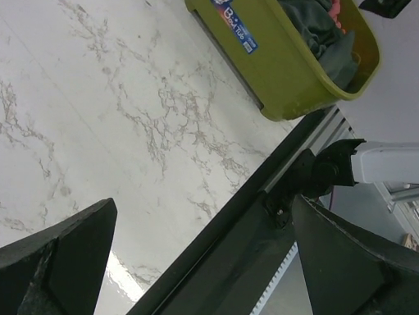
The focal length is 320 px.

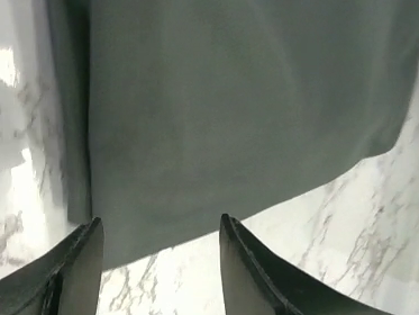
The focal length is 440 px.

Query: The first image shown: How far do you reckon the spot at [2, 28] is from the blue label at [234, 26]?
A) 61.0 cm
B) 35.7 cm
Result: B
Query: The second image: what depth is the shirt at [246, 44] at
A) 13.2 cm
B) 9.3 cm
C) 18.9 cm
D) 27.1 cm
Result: C
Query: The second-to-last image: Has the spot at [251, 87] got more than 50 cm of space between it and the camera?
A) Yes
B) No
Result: A
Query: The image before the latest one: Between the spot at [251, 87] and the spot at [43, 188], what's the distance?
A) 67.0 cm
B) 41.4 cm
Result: B
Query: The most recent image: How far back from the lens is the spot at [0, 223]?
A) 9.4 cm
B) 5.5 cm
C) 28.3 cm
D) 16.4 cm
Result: D
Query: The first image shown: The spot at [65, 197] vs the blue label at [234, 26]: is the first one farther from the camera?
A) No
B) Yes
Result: A
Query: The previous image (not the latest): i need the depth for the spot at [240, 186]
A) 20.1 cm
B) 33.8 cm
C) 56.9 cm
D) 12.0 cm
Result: C
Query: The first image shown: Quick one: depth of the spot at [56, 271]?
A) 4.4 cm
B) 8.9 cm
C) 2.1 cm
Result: B
